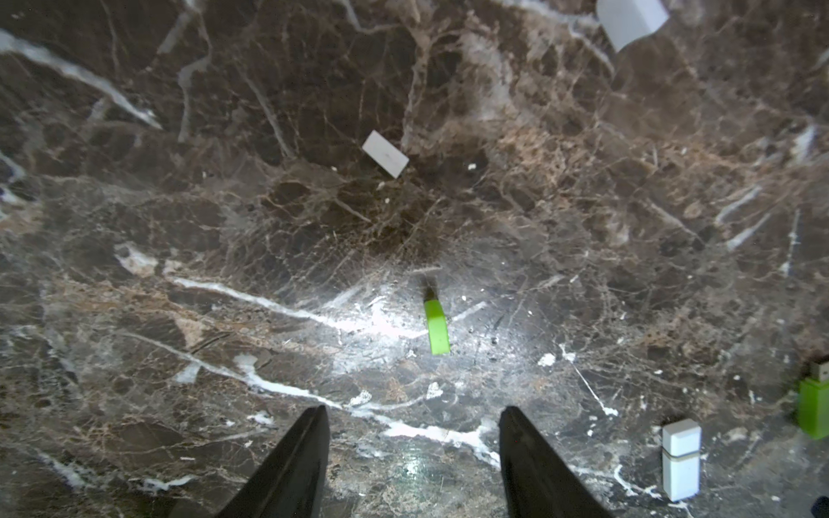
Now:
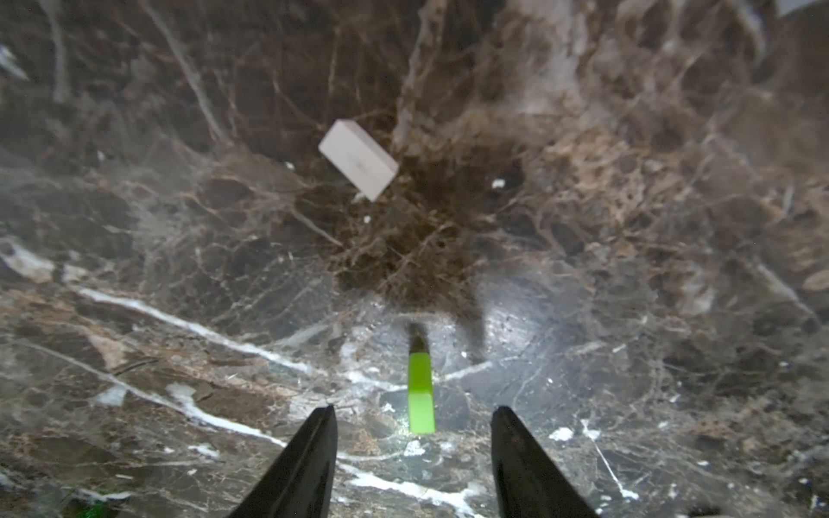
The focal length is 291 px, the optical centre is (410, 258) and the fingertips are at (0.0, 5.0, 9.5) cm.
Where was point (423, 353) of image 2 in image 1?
[434, 301]
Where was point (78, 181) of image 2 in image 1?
[186, 195]
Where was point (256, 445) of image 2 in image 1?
[305, 406]
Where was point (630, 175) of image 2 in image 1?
[554, 152]
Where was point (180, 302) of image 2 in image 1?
[251, 281]
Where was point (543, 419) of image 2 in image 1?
[530, 348]
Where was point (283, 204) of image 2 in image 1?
[329, 196]
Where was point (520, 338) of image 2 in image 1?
[502, 279]
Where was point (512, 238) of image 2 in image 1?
[486, 203]
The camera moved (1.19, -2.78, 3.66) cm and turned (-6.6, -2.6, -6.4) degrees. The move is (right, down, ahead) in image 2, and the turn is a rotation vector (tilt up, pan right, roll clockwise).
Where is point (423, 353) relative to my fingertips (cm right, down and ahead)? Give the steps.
Same point in image 1: (434, 301)
Lens distortion: small
Corrected for the turn = (434, 301) rotated by (6.6, 2.6, 6.4) degrees = (444, 270)
Shift in y = 270 - 353 = -83 px
Pixels from centre = 270 - 258 = 12 px
Depth = (focal length * move down - pixels from centre * move ahead) / shift = (291 * (-2.78) - 12 * 3.66) / (-83) = (-808.98 - 43.92) / (-83) = -852.9 / (-83) = 10.3 cm
Right of the camera ~ 0.5 cm
Down from the camera ~ 3.2 cm
From the fingertips = (right, down, depth) - fingertips = (0.5, 3.2, 10.3) - (0.0, 5.0, 9.5) = (0.5, -1.8, 0.8) cm
Between the fingers? no
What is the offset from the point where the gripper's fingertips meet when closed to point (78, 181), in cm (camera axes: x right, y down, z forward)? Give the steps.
Same point in image 1: (186, 195)
Lens distortion: small
Corrected for the turn = (186, 195) rotated by (6.6, 2.6, 6.4) degrees = (209, 137)
Shift in x = 209 - 78 = 131 px
Pixels from centre = 209 - 410 = -201 px
Depth = (focal length * move right - pixels from centre * move ahead) / shift = (291 * 1.19 - (-201) * 3.66) / 131 = (346.29 - (-735.66)) / 131 = 1081.95 / 131 = 8.3 cm
Right of the camera = (x - centre x) * depth / focal length = (78 - 410) * 8.3 / 291 = -9.5 cm
Down from the camera = (y - centre y) * depth / focal length = (181 - 258) * 8.3 / 291 = -2.2 cm
From the fingertips = (right, down, depth) - fingertips = (-9.5, -2.2, 8.3) - (0.0, 5.0, 9.5) = (-9.5, -7.2, -1.2) cm
Between the fingers? no
